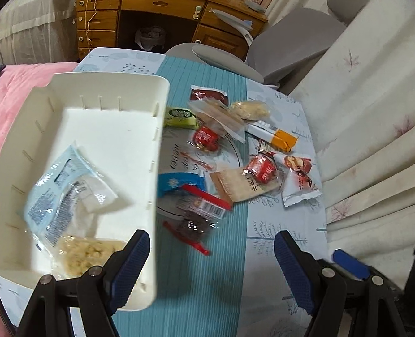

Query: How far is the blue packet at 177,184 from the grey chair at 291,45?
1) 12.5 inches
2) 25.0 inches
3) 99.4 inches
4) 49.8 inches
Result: 2
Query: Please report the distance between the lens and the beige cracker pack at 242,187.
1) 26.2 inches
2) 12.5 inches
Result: 2
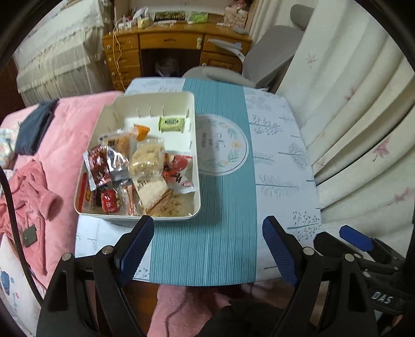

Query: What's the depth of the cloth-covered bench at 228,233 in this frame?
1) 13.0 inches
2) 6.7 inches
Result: 1
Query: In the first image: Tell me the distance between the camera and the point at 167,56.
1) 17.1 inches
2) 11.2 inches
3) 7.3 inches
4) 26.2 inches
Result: 1
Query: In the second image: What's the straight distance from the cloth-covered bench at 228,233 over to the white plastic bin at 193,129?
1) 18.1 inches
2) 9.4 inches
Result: 2
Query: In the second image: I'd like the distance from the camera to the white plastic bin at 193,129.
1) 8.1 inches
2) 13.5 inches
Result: 2
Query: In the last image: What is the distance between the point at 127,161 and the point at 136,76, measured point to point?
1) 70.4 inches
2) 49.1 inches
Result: 2
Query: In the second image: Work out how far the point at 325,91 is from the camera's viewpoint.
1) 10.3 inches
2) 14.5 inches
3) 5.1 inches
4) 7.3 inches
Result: 2
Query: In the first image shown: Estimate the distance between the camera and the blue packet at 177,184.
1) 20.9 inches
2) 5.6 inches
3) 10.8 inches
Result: 3
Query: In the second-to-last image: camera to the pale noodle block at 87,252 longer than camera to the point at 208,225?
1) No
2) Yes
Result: 1
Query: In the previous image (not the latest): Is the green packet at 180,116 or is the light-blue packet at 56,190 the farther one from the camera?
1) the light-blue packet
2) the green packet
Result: 2
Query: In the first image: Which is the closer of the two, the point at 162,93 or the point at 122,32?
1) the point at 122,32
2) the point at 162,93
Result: 2
